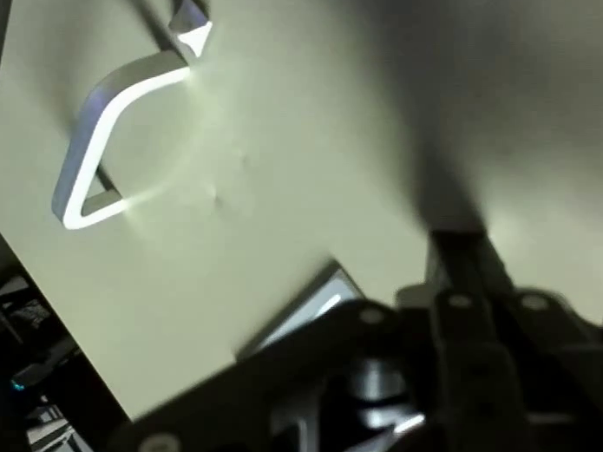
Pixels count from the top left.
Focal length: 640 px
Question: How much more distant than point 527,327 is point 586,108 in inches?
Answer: 1.0 inches

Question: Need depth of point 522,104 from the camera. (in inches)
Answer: 5.9 inches

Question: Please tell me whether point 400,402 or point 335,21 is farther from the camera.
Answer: Point 335,21

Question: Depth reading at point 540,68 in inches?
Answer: 5.7 inches

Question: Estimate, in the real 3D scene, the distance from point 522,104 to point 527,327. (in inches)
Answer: 2.4 inches

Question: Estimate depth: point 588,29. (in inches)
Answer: 5.3 inches

